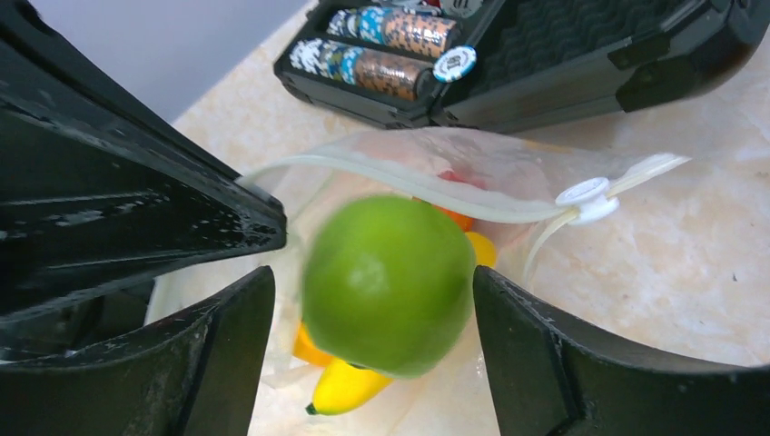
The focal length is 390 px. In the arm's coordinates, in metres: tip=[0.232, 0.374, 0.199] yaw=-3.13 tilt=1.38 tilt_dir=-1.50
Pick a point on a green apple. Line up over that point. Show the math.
Green apple: at (391, 258)
Spot straight below the gripper: (374, 274)
Error right in the picture: about 0.010 m
Error up in the picture: about 0.001 m
Picture right, in the arm's axes = (cos(yaw), sin(yaw)) = (cos(-3.13), sin(-3.13)) = (-1.000, -0.012)
Picture up, in the arm's axes = (-sin(yaw), cos(yaw)) = (0.012, -1.000)
Move = error right * picture right + error up * picture up = 0.010 * (-1.000, -0.012) + 0.001 * (0.012, -1.000) = (-0.010, -0.001) m
Goal = tip + move = (0.232, 0.374) + (-0.010, -0.001) = (0.222, 0.373) m
Distance to move = sqrt((-0.010)^2 + (-0.001)^2) = 0.010 m
Lined up to begin with (within 0.02 m)? 0.010 < 0.02, so yes
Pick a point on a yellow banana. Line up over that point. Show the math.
Yellow banana: at (349, 386)
Spot straight below the gripper: (374, 274)
Error right in the picture: about -0.043 m
Error up in the picture: about -0.030 m
Picture right, in the arm's axes = (cos(yaw), sin(yaw)) = (cos(-3.13), sin(-3.13)) = (-1.000, -0.012)
Picture up, in the arm's axes = (-sin(yaw), cos(yaw)) = (0.012, -1.000)
Move = error right * picture right + error up * picture up = -0.043 * (-1.000, -0.012) + (-0.030) * (0.012, -1.000) = (0.043, 0.031) m
Goal = tip + move = (0.232, 0.374) + (0.043, 0.031) = (0.275, 0.405) m
Distance to move = sqrt(0.043^2 + 0.031^2) = 0.053 m
Lined up to begin with (within 0.02 m)? 0.053 >= 0.02, so no
